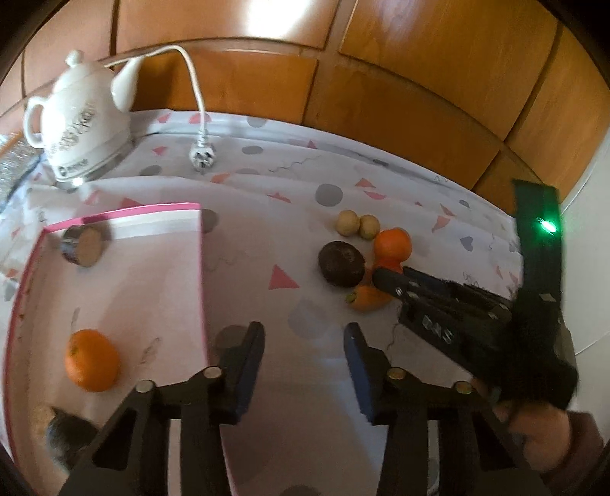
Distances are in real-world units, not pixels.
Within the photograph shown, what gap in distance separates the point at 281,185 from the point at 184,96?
10.30 inches

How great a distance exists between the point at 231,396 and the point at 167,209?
0.162m

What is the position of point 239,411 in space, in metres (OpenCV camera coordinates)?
(-0.021, 0.050, 0.067)

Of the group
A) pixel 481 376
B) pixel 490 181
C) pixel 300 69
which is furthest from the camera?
pixel 490 181

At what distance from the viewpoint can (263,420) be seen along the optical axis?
12.3cm

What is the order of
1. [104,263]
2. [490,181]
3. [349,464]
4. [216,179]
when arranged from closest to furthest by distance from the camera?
[349,464]
[104,263]
[216,179]
[490,181]

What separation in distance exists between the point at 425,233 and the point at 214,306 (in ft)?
0.875

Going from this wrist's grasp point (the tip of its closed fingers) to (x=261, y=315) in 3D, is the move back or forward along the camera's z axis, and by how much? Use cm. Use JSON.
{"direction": "forward", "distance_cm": 3.5}

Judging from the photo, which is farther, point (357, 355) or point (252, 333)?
point (252, 333)

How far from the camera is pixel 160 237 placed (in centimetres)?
17.7

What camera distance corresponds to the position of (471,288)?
0.160m

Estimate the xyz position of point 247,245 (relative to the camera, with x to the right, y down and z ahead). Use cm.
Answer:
(-4.8, -1.8, 19.8)

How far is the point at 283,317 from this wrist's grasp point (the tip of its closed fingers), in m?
0.042

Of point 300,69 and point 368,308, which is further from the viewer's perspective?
point 300,69

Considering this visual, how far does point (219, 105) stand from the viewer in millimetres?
300

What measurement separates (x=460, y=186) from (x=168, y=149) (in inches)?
20.83

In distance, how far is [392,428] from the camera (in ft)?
0.170

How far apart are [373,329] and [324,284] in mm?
57

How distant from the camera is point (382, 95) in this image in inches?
11.15

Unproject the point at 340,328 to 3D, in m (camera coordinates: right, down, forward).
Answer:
(0.030, 0.049, 0.177)

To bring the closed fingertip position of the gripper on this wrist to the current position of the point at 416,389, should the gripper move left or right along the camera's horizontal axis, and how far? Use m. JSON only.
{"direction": "right", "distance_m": 0.039}

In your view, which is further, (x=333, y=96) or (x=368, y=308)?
(x=333, y=96)

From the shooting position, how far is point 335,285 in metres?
0.199

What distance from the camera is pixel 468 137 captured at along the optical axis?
1.016 ft

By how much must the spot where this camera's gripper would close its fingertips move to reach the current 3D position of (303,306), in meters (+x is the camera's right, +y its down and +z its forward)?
(0.001, -0.003, 0.049)

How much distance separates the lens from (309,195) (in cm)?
24.7

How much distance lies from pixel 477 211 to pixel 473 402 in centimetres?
46.8
